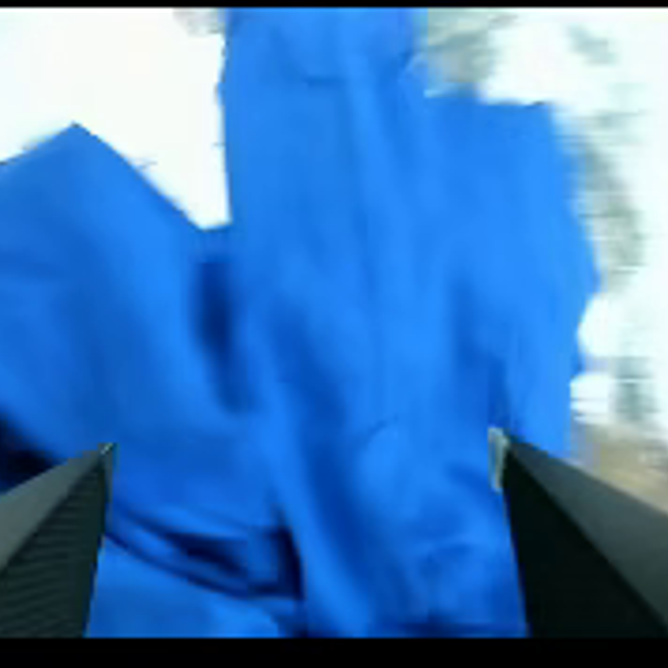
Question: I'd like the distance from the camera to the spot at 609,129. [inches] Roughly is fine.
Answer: About 19 in.

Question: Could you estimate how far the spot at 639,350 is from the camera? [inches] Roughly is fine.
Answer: About 19 in.

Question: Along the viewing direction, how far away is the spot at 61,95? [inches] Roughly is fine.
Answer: About 16 in.

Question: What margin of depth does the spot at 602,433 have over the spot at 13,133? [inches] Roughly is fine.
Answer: About 3 in.

